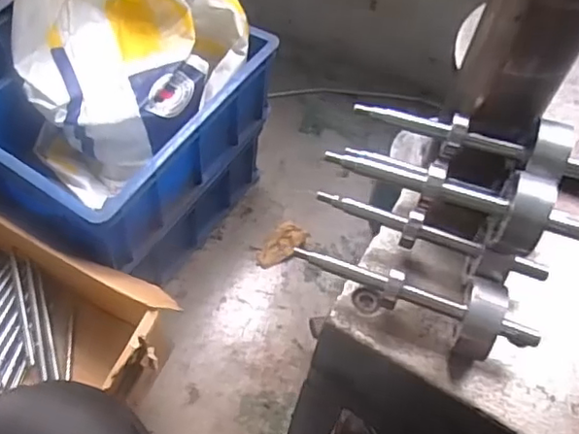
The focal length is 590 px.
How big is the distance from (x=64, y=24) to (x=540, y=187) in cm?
70.1

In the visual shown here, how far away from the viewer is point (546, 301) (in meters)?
0.48

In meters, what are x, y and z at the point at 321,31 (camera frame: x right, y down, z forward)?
(0.059, -0.376, 1.214)

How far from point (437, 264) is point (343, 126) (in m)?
0.70

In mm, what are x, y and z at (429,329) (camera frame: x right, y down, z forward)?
(96, 79, 454)

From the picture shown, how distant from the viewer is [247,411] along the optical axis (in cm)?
84.7

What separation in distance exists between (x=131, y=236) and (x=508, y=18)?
1.669 feet

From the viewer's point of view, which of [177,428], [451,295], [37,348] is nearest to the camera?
[451,295]

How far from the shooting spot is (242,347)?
0.90 meters

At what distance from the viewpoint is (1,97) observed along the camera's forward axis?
2.634ft

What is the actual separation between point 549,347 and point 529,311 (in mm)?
32

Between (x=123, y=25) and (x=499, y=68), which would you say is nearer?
(x=499, y=68)

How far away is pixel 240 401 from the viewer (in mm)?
854

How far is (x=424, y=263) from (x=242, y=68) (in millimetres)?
457

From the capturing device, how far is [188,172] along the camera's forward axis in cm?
81.4

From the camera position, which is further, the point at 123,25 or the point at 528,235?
the point at 123,25

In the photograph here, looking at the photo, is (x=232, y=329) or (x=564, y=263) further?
(x=232, y=329)

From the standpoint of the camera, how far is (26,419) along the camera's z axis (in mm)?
345

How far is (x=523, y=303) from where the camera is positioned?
486mm

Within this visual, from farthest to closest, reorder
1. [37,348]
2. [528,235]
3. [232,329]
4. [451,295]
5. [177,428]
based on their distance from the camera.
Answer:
[232,329]
[177,428]
[37,348]
[451,295]
[528,235]

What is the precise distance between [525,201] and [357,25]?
0.86m

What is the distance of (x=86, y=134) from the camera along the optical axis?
2.556 ft

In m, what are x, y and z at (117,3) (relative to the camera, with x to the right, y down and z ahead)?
(-0.265, -0.331, 0.868)
